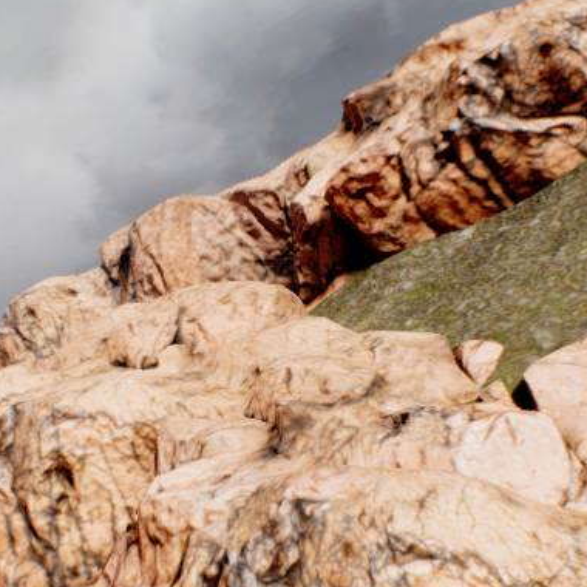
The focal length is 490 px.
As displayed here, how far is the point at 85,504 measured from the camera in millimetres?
30614

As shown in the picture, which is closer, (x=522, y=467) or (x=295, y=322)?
(x=522, y=467)

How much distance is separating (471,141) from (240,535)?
41729 millimetres

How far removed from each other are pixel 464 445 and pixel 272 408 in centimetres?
1406

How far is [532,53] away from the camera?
4702 centimetres

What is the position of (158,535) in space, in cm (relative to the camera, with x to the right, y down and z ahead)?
(-566, 1010, 1936)

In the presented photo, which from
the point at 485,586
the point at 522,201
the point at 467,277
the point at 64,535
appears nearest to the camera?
the point at 485,586

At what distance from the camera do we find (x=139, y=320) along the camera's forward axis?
52055mm

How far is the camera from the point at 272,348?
1593 inches

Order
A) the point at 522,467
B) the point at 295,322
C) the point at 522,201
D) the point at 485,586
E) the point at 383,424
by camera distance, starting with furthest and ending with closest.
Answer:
the point at 522,201, the point at 295,322, the point at 383,424, the point at 522,467, the point at 485,586

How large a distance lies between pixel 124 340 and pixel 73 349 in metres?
12.1

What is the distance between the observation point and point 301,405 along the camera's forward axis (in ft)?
93.4

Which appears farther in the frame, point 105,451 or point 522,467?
point 105,451

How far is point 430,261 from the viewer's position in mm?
48627

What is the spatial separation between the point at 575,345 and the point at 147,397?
26552 millimetres

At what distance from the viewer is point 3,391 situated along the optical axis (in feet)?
149

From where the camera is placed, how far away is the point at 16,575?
2907 centimetres

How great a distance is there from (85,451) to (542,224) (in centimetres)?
3721

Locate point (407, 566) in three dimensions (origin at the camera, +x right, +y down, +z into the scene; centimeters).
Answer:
(322, 794, 1419)

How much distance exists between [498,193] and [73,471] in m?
42.7

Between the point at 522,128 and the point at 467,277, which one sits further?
the point at 522,128

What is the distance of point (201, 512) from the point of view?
18.8 m

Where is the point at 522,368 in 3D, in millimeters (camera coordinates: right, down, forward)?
(11714, 4035, 26909)
